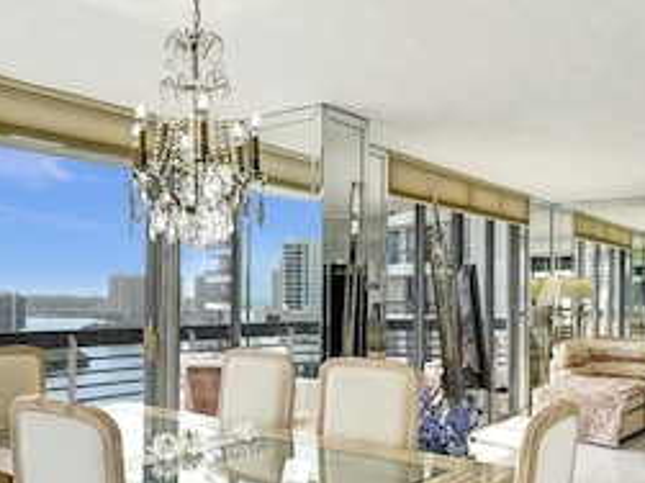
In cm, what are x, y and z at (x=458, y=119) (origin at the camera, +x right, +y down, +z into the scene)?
(81, -73, 452)

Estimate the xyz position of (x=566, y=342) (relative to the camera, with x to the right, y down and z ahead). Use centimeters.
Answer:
(226, 96, 705)

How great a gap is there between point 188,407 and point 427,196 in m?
2.50

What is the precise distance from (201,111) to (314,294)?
2372mm

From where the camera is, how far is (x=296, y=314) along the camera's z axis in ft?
15.5

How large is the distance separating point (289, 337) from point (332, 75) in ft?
6.15

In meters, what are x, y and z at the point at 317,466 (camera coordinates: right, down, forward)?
(-0.03, 0.74, 2.37)

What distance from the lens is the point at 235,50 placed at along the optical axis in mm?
3241

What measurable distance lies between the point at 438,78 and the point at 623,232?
5041mm

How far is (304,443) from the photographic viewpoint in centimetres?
270

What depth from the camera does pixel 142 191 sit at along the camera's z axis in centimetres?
245

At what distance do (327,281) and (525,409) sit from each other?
3.95m

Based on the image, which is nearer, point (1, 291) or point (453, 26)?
point (453, 26)

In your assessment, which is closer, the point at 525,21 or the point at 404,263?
the point at 525,21

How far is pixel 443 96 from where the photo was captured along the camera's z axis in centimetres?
403

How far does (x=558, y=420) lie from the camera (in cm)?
173

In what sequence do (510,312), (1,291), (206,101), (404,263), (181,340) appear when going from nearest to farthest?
1. (206,101)
2. (1,291)
3. (181,340)
4. (404,263)
5. (510,312)

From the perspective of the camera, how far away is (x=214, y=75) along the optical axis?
98.4 inches

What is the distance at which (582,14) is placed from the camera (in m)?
2.84

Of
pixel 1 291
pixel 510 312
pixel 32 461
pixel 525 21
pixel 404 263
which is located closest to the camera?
pixel 32 461

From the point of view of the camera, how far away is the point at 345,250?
468 centimetres

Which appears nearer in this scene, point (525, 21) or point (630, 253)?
point (525, 21)

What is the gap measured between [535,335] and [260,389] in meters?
5.01
